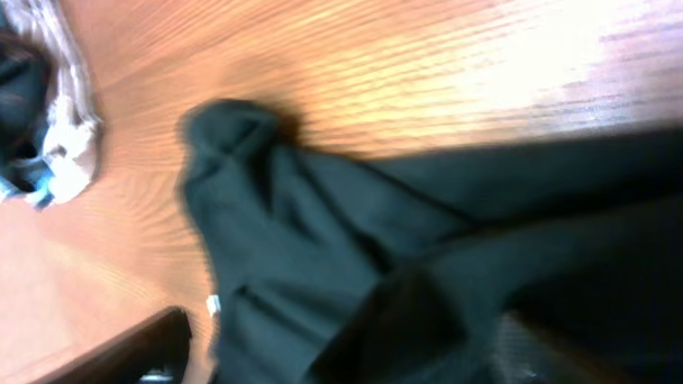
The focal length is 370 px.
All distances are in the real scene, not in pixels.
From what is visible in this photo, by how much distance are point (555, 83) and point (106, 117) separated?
41.2cm

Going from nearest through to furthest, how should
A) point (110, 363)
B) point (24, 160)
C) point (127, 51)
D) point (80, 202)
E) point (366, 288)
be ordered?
point (110, 363)
point (366, 288)
point (127, 51)
point (24, 160)
point (80, 202)

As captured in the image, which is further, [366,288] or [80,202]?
[80,202]

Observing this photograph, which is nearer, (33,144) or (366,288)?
(366,288)

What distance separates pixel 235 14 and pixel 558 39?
6.92 inches

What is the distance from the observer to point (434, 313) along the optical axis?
0.129 m

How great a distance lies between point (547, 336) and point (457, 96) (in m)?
0.096

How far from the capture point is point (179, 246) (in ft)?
1.081

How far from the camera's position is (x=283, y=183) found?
19.0cm

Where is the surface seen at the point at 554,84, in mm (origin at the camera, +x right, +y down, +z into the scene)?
(71, -36, 121)

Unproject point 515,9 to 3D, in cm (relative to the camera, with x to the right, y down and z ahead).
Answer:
(6.0, -6.3, 12.4)

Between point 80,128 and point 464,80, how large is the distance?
40.0 cm

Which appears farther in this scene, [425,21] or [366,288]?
[366,288]

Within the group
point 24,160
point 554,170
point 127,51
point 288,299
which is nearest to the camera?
point 554,170

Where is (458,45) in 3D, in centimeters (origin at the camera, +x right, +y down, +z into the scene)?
(4.5, -5.6, 13.8)

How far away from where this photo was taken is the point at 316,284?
19.2cm

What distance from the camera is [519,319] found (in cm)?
8.5

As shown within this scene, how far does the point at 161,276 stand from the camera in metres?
0.371

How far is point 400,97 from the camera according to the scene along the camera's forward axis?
6.23 inches

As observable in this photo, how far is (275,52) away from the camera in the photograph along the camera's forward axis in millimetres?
201

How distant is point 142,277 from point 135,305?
0.064 m

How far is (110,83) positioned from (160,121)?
101 mm

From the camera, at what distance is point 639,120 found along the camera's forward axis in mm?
108
